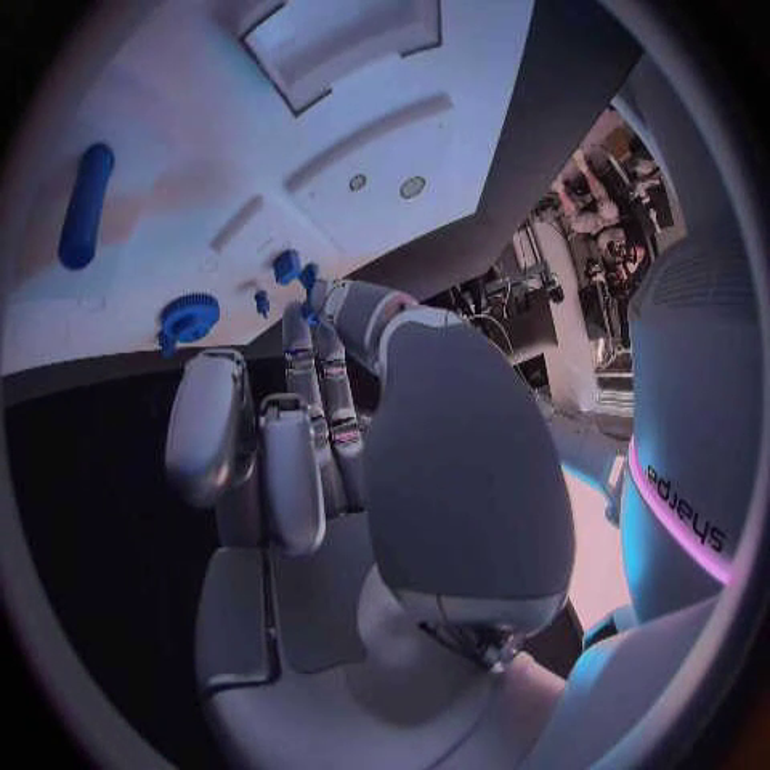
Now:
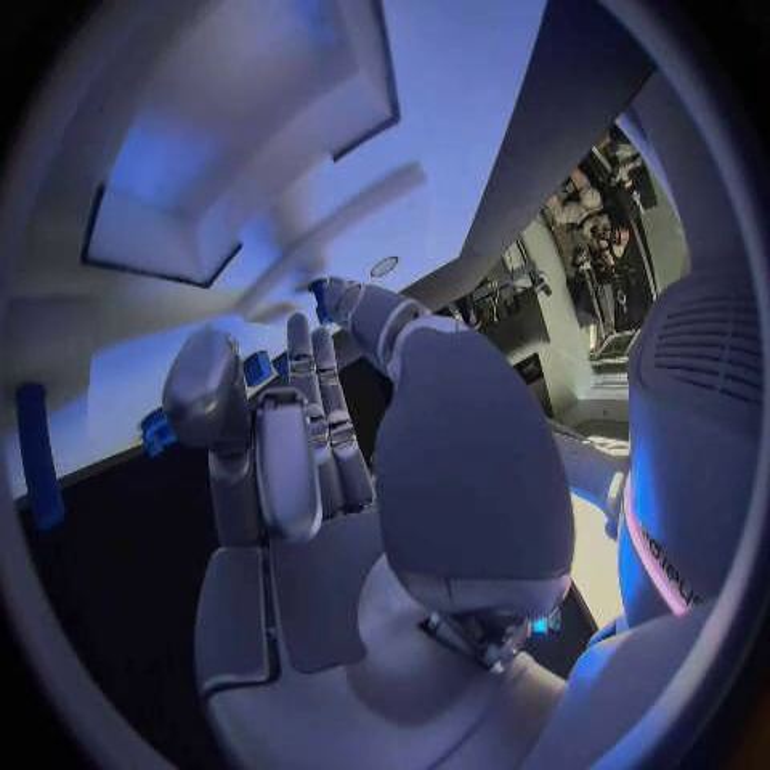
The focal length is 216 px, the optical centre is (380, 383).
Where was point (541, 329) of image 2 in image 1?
[549, 331]
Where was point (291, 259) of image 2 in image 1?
[344, 143]
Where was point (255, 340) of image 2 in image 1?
[291, 232]
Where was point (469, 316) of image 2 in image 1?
[480, 300]
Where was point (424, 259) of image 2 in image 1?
[444, 199]
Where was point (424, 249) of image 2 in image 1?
[445, 187]
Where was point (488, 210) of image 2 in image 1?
[502, 164]
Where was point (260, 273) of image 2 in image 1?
[317, 149]
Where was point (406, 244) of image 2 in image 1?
[432, 173]
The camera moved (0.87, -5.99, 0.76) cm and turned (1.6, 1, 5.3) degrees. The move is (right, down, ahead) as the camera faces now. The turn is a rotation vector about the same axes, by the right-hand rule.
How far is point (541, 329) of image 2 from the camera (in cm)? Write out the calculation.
Match in image 1: (549, 331)
Lens distortion: too large to triangulate
Depth by eye ~ 120.0 cm
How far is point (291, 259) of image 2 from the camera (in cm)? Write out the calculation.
Match in image 1: (344, 143)
Lens distortion: too large to triangulate
Depth by eye ~ 8.9 cm
